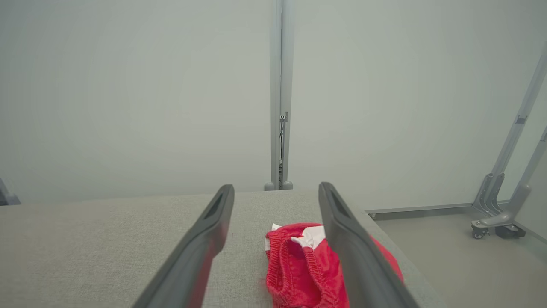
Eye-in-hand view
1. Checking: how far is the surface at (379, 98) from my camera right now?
It's about 0.729 m away.
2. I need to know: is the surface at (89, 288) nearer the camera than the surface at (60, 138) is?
yes
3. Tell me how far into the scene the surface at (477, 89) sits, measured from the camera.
Maybe 0.740 m.
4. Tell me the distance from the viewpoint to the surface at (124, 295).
About 0.242 m.
